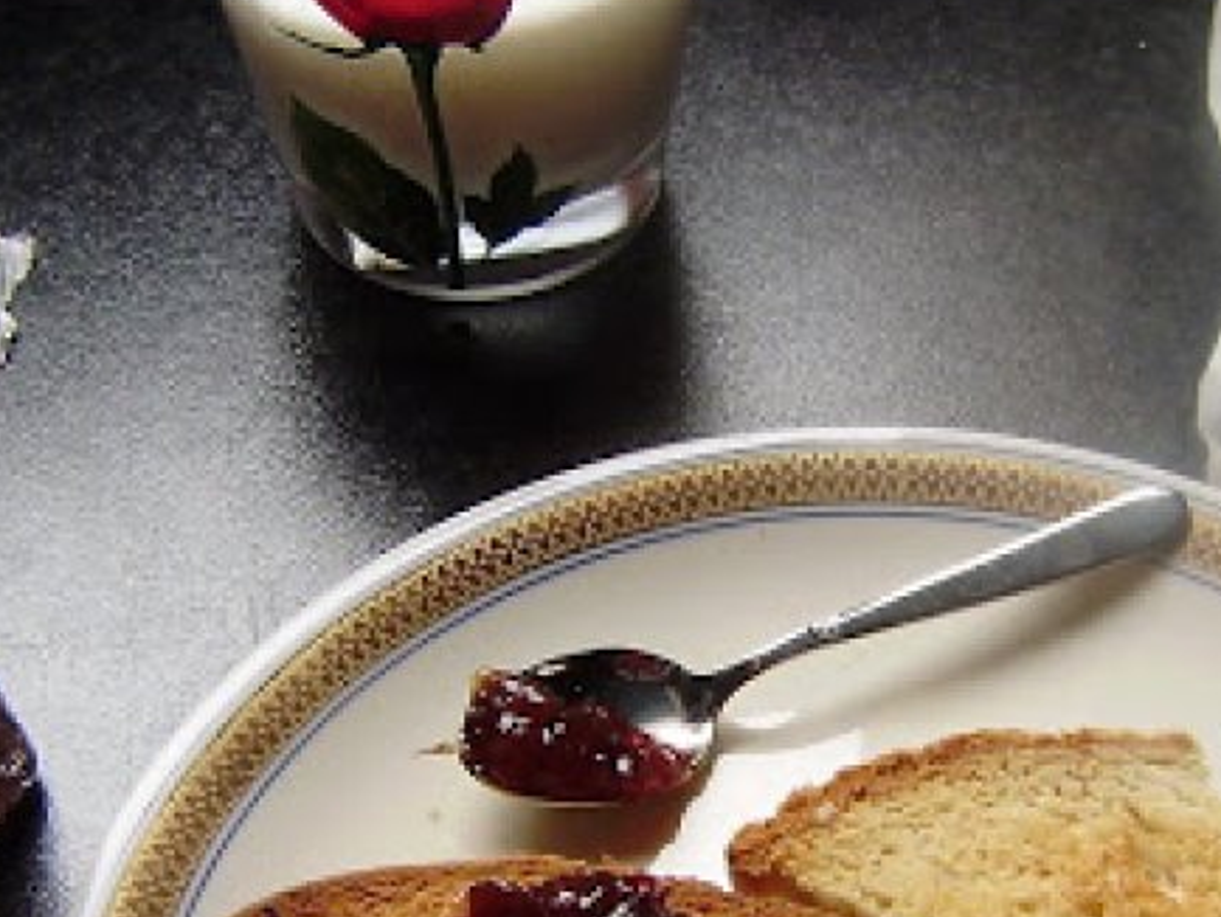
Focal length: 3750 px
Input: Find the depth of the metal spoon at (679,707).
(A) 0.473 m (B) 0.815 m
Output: (A) 0.473 m
